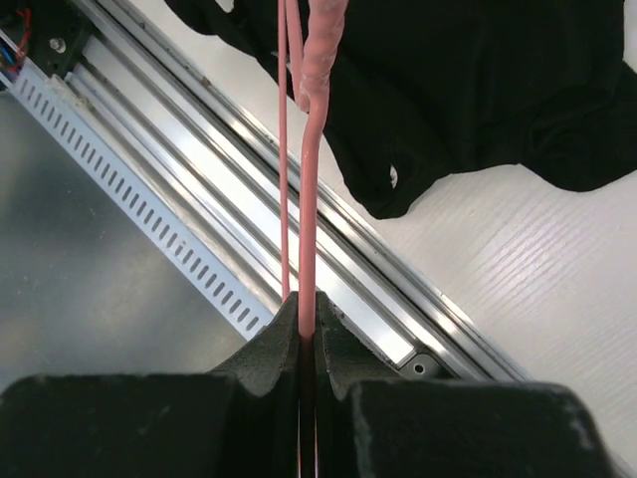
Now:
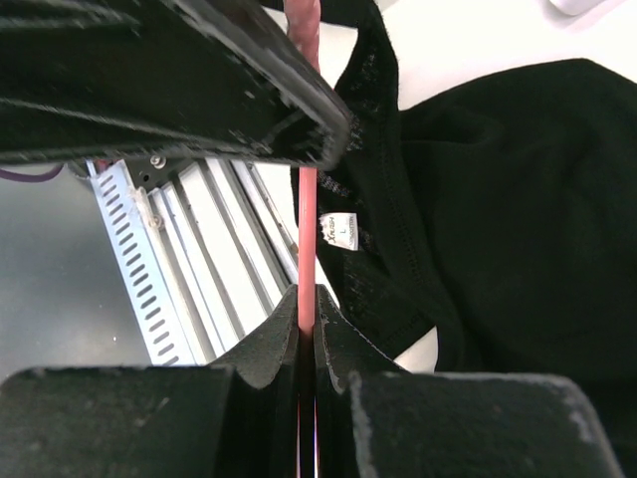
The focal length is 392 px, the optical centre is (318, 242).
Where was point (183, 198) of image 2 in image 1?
[97, 74]
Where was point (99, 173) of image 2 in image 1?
[14, 82]
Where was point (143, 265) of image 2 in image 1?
[89, 144]
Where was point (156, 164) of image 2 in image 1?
[58, 49]
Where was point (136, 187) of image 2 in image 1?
[50, 76]
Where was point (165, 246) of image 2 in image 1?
[103, 123]
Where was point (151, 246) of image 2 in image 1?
[90, 127]
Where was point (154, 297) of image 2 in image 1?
[108, 166]
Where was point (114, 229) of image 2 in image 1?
[51, 125]
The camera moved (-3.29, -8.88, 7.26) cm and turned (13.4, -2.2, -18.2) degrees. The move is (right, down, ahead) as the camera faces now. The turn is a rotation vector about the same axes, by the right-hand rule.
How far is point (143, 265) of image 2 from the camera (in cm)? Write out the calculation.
Match in image 1: (89, 144)
Lens distortion: small
With the camera's turn undone = (89, 144) rotated by (-13.4, 2.2, 18.2) degrees = (144, 178)
Parallax in y = 178 - 265 = -87 px
Pixels from centre = 178 - 242 = -64 px
Depth = (focal length × move down - pixels from centre × move ahead) / parallax = (392 × (-8.88) - (-64) × 7.26) / (-87) = (-3480.96 - (-464.64)) / (-87) = -3016.32 / (-87) = 34.7 cm
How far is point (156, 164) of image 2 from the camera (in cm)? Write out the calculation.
Match in image 1: (58, 49)
Lens distortion: small
With the camera's turn undone = (58, 49) rotated by (-13.4, 2.2, 18.2) degrees = (153, 95)
Parallax in y = 95 - 164 = -69 px
Pixels from centre = 95 - 242 = -147 px
Depth = (focal length × move down - pixels from centre × move ahead) / parallax = (392 × (-8.88) - (-147) × 7.26) / (-69) = (-3480.96 - (-1067.22)) / (-69) = -2413.74 / (-69) = 35.0 cm
